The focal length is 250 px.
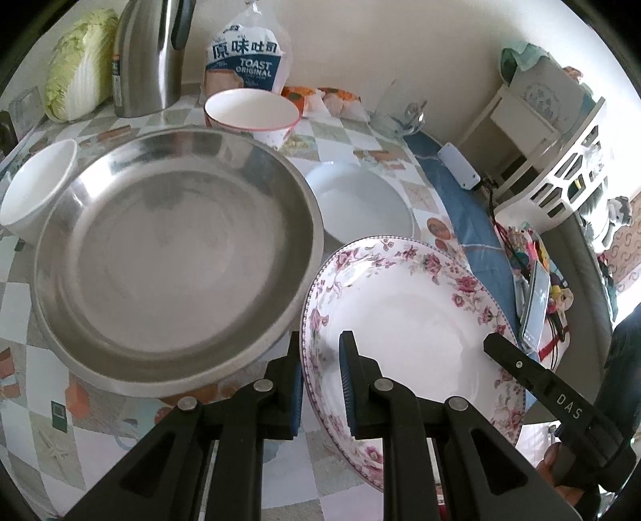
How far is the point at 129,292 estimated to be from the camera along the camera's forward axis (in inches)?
5.38

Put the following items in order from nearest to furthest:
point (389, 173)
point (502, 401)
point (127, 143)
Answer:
point (502, 401) → point (127, 143) → point (389, 173)

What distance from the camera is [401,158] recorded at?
0.406m

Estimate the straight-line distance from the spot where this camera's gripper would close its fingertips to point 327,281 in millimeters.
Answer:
33

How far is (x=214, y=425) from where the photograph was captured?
0.063 m

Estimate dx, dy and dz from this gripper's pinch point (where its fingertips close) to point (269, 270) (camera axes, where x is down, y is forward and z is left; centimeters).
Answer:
(-3.8, 5.1, 3.7)

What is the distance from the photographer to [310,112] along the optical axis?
0.347 metres

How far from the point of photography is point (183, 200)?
0.610ft

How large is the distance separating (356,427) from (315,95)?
0.446 meters

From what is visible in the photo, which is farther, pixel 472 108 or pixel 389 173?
pixel 472 108

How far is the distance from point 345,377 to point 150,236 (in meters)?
0.177

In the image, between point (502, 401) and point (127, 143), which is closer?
point (502, 401)

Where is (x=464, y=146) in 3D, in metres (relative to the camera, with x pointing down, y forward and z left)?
(-0.385, 0.565, -0.434)

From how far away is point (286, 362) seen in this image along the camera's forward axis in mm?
94

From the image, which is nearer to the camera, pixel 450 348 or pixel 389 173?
pixel 450 348

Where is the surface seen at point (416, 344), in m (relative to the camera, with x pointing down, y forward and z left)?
(0.049, 0.159, -0.069)

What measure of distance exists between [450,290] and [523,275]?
377 millimetres

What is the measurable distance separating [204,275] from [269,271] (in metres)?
0.050

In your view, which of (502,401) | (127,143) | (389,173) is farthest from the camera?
(389,173)

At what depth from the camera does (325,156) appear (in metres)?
0.323

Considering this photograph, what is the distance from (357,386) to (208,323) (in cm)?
11.2

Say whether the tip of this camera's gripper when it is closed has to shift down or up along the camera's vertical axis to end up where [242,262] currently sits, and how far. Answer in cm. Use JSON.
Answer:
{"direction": "up", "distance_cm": 4.4}

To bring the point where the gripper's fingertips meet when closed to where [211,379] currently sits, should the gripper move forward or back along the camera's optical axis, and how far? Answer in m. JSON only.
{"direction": "back", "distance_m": 0.026}

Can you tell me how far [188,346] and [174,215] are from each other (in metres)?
0.112

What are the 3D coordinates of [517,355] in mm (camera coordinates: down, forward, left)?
(59, 129, -144)

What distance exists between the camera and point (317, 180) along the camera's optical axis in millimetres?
225

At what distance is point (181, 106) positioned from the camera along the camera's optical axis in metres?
0.284
